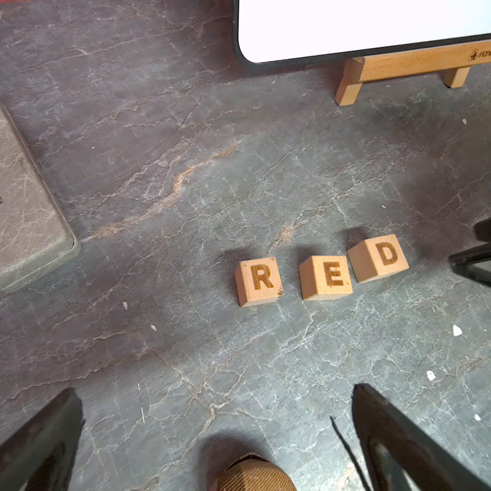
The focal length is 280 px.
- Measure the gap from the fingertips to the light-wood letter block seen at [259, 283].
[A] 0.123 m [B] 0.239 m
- A
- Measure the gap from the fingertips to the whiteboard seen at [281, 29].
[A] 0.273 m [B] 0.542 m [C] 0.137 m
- A
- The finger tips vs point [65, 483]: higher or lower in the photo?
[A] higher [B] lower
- A
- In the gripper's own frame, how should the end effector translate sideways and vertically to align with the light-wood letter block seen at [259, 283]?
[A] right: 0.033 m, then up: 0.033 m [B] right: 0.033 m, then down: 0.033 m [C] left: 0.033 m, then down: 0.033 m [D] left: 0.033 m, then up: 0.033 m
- B
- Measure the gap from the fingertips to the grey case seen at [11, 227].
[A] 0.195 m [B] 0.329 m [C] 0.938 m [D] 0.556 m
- A
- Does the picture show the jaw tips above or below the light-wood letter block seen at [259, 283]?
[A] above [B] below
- B
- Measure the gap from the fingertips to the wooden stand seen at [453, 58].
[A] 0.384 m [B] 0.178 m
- A
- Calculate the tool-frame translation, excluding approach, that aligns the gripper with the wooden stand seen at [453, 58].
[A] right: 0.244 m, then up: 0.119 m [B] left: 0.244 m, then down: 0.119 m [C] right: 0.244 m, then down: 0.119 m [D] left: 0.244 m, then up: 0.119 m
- A
